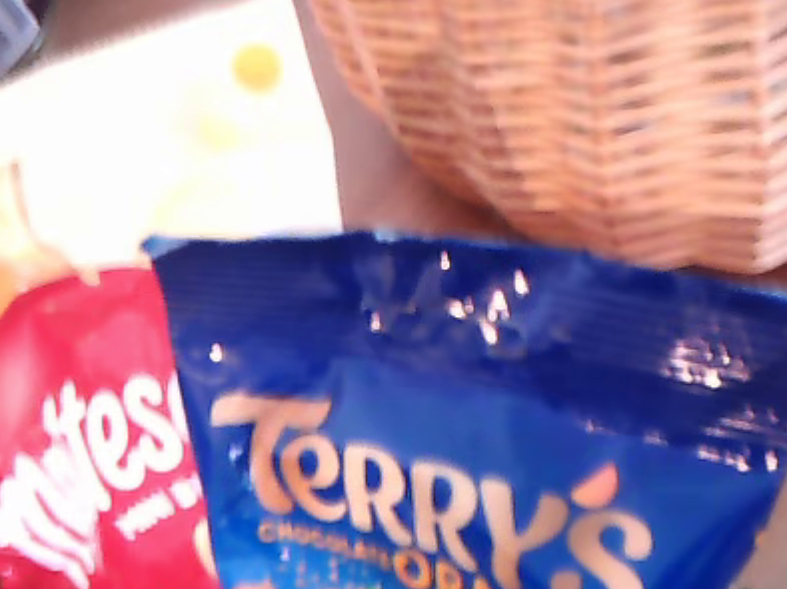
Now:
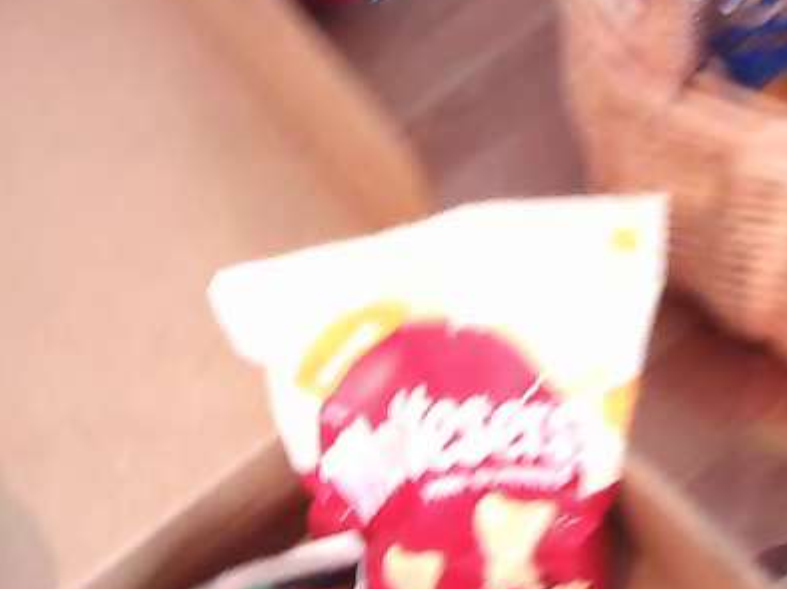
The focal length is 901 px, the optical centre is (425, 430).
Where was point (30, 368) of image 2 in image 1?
out of view
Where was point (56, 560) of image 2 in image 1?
out of view
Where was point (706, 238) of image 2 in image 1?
[450, 104]
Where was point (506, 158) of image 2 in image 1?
hidden
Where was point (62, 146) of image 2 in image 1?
out of view
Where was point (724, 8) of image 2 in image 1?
out of view
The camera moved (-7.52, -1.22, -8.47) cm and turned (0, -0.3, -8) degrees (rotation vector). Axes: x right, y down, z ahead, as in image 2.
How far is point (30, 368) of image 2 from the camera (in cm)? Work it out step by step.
In image 1: out of view, so can't triangulate
Depth by eye ≈ 31.6 cm
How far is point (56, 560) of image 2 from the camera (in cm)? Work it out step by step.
In image 1: out of view, so can't triangulate
Depth by eye ≈ 30.8 cm
